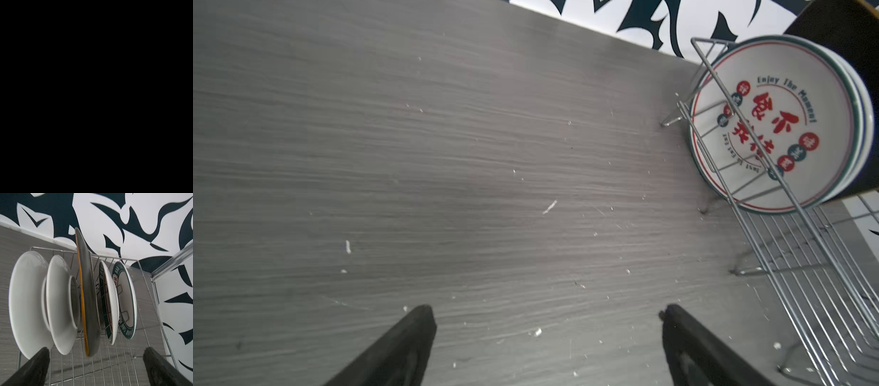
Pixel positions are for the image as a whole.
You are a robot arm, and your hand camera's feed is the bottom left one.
Tell me how to nudge the arm so it's aiming right at the white plate at <25, 302>.
1: right by 0.10 metres / up by 0.01 metres
2: left by 0.10 metres / up by 0.01 metres
2
Estimate the distance between the fingertips and the dish rack at <114, 360>.
1: 0.42 metres
2: 0.19 metres
3: 0.28 metres
3
I need the approach-axis distance from the fingertips to the white plate at <25, 302>.
1: 0.02 metres
2: 0.03 metres
3: 0.07 metres
4: 0.04 metres
3
If the gripper moves 0.05 metres in the direction it points, is it still short of the dark rounded-square plate at <89, 302>, or not?
1: Yes
2: No
1
Say the move that gets the fingers lined up with the dark rounded-square plate at <89, 302>. No need to be exact.
left by 0.01 metres / up by 0.01 metres
